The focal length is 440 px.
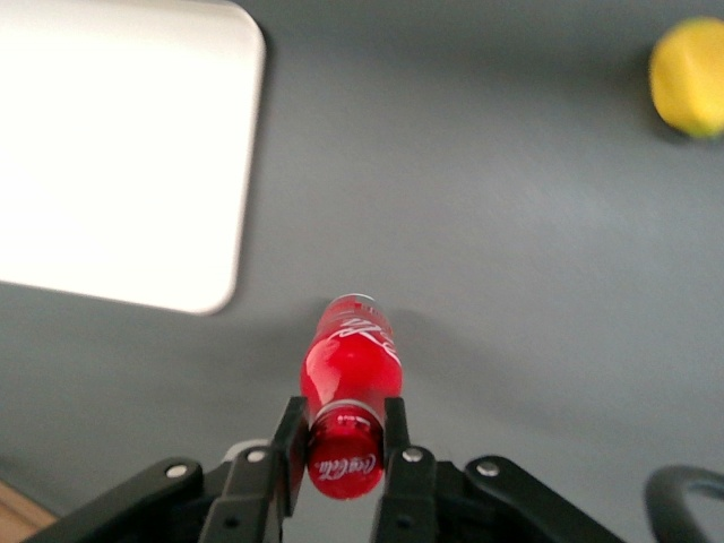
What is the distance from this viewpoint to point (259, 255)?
391 millimetres

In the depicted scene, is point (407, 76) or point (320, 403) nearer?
point (320, 403)

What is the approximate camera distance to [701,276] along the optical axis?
1.223 ft

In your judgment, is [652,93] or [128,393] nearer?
[652,93]

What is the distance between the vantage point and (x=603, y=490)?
38.7 cm

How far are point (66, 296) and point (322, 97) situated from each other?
0.984ft

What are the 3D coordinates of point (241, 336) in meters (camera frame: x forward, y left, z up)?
(0.396, 0.114, -0.059)

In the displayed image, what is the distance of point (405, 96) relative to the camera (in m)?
0.377

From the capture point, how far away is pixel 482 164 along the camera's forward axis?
1.236ft

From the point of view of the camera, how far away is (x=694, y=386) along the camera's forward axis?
0.378 meters

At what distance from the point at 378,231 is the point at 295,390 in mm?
162

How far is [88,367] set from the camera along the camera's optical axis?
1.329 feet

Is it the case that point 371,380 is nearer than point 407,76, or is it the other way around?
point 371,380

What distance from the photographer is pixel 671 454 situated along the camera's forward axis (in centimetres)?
38.2

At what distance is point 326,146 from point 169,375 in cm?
25.4

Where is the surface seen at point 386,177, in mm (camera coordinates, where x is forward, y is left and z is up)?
(382, -17, 83)

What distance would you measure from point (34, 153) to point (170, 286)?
0.175 meters

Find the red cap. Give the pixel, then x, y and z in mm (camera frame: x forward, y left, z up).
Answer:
(342, 455), at (136, 8, -58)
